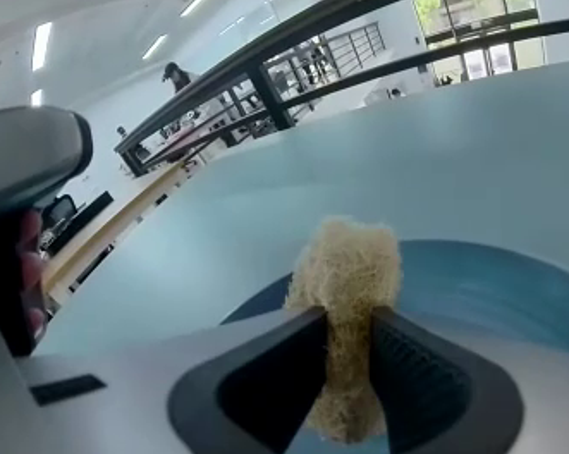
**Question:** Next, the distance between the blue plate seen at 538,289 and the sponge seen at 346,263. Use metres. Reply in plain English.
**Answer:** Taking depth into account, the blue plate seen at 538,289 and the sponge seen at 346,263 are 0.098 m apart.

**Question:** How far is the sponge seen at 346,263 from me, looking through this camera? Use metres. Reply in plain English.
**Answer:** The sponge seen at 346,263 appears at a camera distance of 0.105 m.

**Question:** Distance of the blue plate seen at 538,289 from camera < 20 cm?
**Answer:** Yes

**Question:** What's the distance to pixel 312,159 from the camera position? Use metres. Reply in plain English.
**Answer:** The depth of pixel 312,159 is 0.424 m.

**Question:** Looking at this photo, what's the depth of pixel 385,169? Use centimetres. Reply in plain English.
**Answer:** From where the picture was taken, pixel 385,169 is about 28.3 cm away.

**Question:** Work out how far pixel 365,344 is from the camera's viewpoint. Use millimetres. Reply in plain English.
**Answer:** Seen from the camera, pixel 365,344 lies at a depth of 103 mm.

